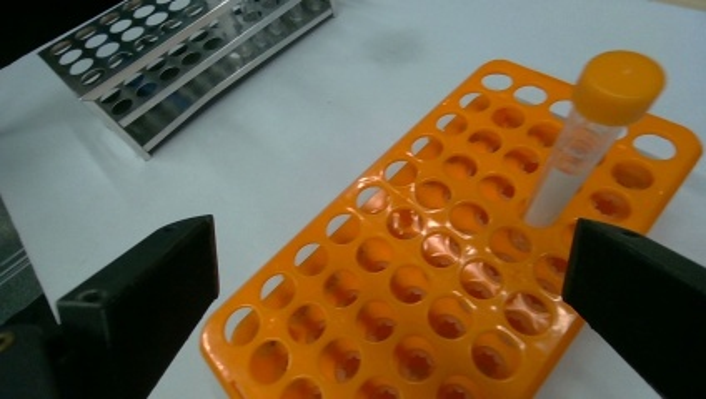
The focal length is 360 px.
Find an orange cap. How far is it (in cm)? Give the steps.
Location: (621, 78)
Edges: (601, 121), (636, 53)
Span in pixels = √((636 - 601)² + (121 - 53)²) = 76 px
True span ≈ 2.1 cm
Distance from the camera = focal length · true span / span in pixels = 360 · 2.1 / 76 = 9.9 cm
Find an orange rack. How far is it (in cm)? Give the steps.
Location: (403, 305)
Edges: (369, 167), (554, 365)
Span in pixels = √((554 - 369)² + (365 - 167)²) = 271 px
True span ≈ 12.4 cm
Distance from the camera = focal length · true span / span in pixels = 360 · 12.4 / 271 = 16.5 cm
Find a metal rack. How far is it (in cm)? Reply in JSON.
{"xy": [145, 62], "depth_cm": 27.5}
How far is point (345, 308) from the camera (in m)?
0.163
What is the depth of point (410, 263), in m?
0.169
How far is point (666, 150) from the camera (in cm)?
18.6
